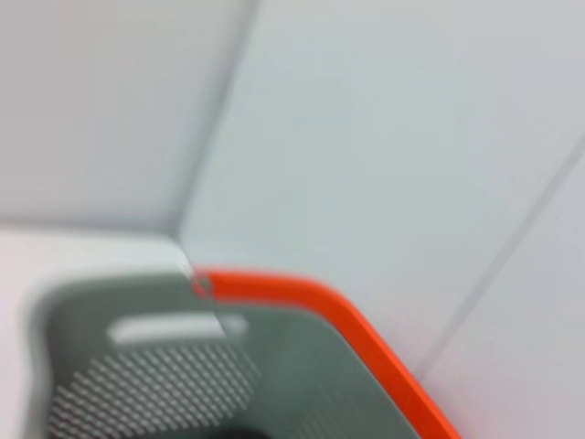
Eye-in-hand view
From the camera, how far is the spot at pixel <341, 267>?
Approx. 528 mm.
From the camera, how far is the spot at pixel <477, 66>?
Approx. 416 mm.
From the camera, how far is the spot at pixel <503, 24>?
Approx. 400 mm.
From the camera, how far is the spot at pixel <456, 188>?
Approx. 428 mm.
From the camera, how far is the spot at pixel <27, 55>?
Approx. 526 mm.
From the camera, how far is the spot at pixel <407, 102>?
Approx. 468 mm.
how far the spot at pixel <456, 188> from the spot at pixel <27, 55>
Approx. 410 mm.
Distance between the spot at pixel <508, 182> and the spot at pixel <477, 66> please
Approx. 92 mm.
